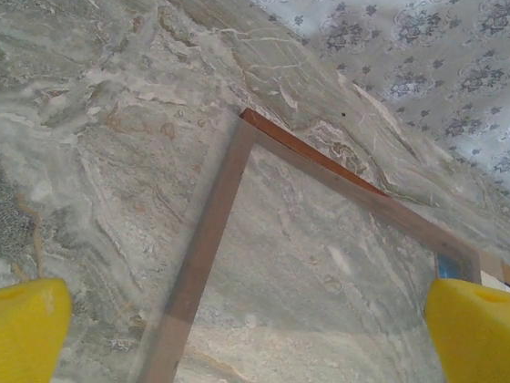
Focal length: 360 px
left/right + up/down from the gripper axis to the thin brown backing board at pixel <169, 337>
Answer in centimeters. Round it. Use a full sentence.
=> The alignment correction needed for the thin brown backing board at pixel <169, 337> in the gripper's own frame is 5 centimeters left and 14 centimeters down.
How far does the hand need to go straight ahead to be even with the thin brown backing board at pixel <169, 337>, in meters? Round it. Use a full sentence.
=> Counting only the direction the gripper points, the thin brown backing board at pixel <169, 337> is ahead of the jaw tips by 0.10 meters.
